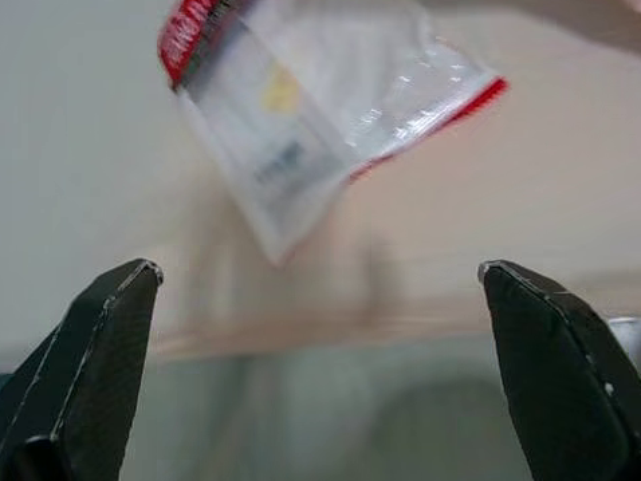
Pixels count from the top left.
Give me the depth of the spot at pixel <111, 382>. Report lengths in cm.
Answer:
~8.2 cm
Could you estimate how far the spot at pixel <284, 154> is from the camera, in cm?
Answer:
~28.2 cm
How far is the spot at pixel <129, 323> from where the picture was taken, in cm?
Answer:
~9.0 cm
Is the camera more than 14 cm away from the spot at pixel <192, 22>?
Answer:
Yep
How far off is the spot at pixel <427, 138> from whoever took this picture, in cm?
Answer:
~25.7 cm
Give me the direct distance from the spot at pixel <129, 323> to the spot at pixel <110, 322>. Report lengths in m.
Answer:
~0.008 m
